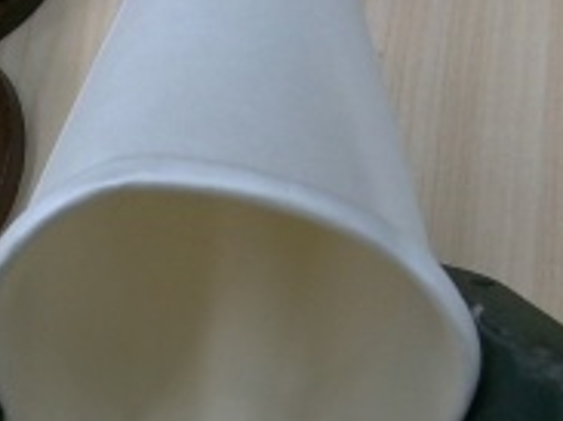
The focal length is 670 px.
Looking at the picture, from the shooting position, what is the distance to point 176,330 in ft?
0.320

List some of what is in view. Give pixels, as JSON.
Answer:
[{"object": "cup", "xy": [226, 198]}]

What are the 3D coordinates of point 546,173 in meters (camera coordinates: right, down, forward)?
(0.071, -0.010, 0.201)

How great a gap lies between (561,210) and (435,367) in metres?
0.135

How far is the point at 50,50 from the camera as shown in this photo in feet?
0.810

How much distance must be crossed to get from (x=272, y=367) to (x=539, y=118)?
0.140m

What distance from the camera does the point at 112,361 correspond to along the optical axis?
0.092m

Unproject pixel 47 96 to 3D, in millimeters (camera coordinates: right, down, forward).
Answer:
(-87, -43, 241)

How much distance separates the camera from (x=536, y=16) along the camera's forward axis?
216 mm

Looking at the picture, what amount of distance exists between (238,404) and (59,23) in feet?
0.655

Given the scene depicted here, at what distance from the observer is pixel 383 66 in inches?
8.66

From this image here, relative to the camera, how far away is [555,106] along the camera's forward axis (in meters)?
0.207

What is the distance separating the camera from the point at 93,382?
89 millimetres

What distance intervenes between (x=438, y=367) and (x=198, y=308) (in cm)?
3.7

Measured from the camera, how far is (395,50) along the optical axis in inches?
8.68
